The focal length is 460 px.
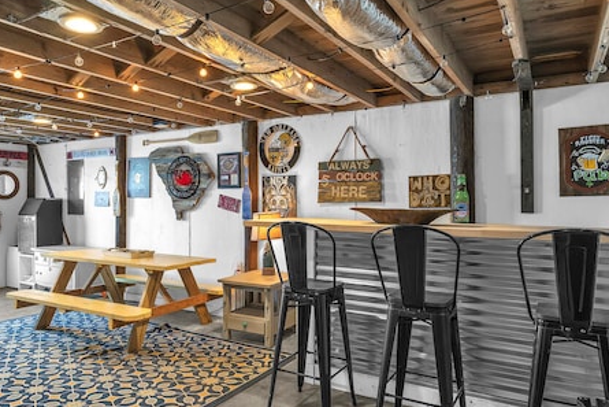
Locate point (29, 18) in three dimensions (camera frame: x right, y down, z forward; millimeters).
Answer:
(-1565, -1050, 2570)

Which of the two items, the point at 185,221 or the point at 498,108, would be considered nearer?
the point at 498,108

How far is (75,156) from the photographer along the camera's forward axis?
732cm

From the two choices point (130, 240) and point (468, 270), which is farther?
point (130, 240)

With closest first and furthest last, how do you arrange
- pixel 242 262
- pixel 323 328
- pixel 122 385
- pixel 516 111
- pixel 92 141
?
pixel 323 328
pixel 122 385
pixel 516 111
pixel 242 262
pixel 92 141

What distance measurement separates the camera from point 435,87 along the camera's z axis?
12.1 feet

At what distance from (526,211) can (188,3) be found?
10.6 ft

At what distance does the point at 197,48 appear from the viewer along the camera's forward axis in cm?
278

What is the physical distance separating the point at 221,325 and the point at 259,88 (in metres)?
2.61

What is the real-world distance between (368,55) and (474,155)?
1.66m

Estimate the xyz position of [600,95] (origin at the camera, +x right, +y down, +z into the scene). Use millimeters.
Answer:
(2346, -860, 3838)

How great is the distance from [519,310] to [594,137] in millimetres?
1851

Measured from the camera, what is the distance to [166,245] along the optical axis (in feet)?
20.8

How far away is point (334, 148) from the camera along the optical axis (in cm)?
509

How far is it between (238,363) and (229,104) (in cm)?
264

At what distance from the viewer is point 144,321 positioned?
4168mm

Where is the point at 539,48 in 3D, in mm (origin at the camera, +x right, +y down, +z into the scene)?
(1777, -1171, 3629)

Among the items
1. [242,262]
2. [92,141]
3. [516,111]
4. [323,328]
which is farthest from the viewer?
[92,141]

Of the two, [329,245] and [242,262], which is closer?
[329,245]

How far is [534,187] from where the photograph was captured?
4.06m

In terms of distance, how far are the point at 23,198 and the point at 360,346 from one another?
22.5ft

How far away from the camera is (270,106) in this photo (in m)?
4.91

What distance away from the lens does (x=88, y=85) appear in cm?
403
